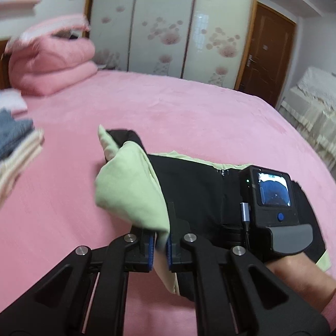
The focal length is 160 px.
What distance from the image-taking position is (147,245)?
79mm

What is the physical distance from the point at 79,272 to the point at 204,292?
54mm

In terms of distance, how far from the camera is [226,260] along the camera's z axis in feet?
0.225

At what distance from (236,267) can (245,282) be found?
11mm

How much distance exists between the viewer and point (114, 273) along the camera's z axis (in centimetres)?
5.4

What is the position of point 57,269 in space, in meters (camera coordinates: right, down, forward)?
(-0.051, 0.048, 0.050)

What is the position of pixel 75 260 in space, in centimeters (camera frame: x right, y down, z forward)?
(-4.5, 4.5, 5.8)

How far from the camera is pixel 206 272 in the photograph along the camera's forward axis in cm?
5.7

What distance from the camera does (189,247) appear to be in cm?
7.6

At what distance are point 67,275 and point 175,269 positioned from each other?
0.179 feet

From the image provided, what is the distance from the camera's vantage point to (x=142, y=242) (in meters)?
0.080

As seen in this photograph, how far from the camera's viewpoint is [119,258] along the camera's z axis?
65 mm

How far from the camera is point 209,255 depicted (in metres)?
0.068

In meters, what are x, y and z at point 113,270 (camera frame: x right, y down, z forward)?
(-0.024, 0.045, 0.056)

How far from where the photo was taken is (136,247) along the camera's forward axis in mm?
78
